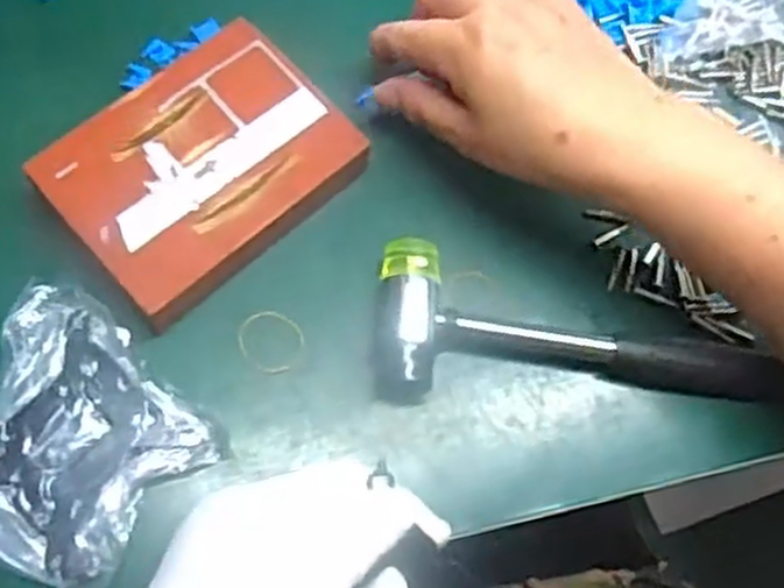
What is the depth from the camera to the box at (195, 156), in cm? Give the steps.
Edge pixels: (90, 254), (308, 79)
Physical size parallel to the image plane ≈ 14.0 cm
Size in pixels = √((308 - 90)² + (254 - 79)²) = 280 px
Focal length ≈ 910 px
Depth = focal length × physical size / size in pixels = 910 × 14.0 / 280 = 45.5 cm
